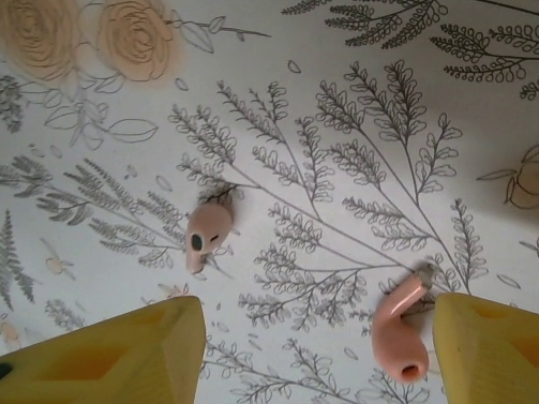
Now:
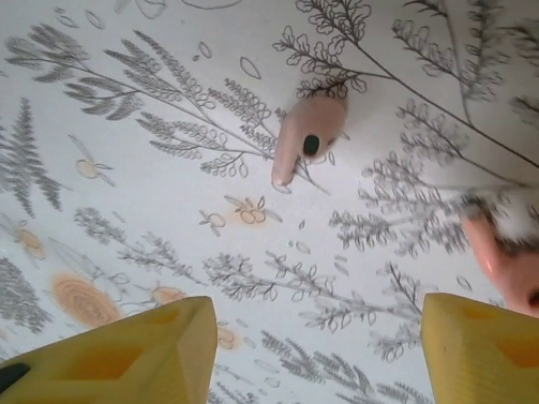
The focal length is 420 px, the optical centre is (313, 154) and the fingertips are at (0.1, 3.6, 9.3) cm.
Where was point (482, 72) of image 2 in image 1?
[318, 181]
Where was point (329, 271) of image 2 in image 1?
[246, 348]
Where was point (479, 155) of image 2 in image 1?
[332, 243]
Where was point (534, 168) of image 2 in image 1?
[373, 252]
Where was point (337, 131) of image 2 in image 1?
[226, 229]
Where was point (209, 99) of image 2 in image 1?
[138, 207]
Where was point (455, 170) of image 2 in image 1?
[319, 256]
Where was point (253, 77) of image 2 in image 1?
[166, 190]
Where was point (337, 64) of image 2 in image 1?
[221, 179]
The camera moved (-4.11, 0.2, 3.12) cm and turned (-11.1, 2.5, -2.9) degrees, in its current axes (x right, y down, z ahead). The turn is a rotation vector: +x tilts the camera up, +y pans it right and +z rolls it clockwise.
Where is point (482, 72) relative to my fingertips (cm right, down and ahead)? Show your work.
In image 1: (318, 181)
Lens distortion: small
Without the rotation = (318, 181) rotated by (11.1, -2.5, 2.9) degrees = (300, 99)
Disparity in x = 300 - 482 = -182 px
Pixels from centre = 300 - 313 = -13 px
Depth = (focal length * move right - pixels from centre * move ahead) / disparity = (420 * (-4.11) - (-13) * 3.12) / (-182) = (-1726.2 - (-40.56)) / (-182) = -1685.64 / (-182) = 9.3 cm
Right of the camera = (x - centre x) * depth / focal length = (482 - 313) * 9.3 / 420 = 3.7 cm
Down from the camera = (y - centre y) * depth / focal length = (72 - 154) * 9.3 / 420 = -1.8 cm
Offset = (right, down, depth) - fingertips = (3.7, -1.8, 9.3) - (0.1, 3.6, 9.3) = (3.6, -5.4, 0.0) cm
Between the fingers? no
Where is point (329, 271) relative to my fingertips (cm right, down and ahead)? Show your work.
In image 1: (246, 348)
Lens distortion: small
Without the rotation = (246, 348) rotated by (11.1, -2.5, 2.9) degrees = (225, 254)
Disparity in x = 225 - 329 = -104 px
Pixels from centre = 225 - 313 = -88 px
Depth = (focal length * move right - pixels from centre * move ahead) / disparity = (420 * (-4.11) - (-88) * 3.12) / (-104) = (-1726.2 - (-274.56)) / (-104) = -1451.64 / (-104) = 14.0 cm
Right of the camera = (x - centre x) * depth / focal length = (329 - 313) * 14.0 / 420 = 0.5 cm
Down from the camera = (y - centre y) * depth / focal length = (271 - 154) * 14.0 / 420 = 3.9 cm
Offset = (right, down, depth) - fingertips = (0.5, 3.9, 14.0) - (0.1, 3.6, 9.3) = (0.4, 0.3, 4.7) cm
Between the fingers? no
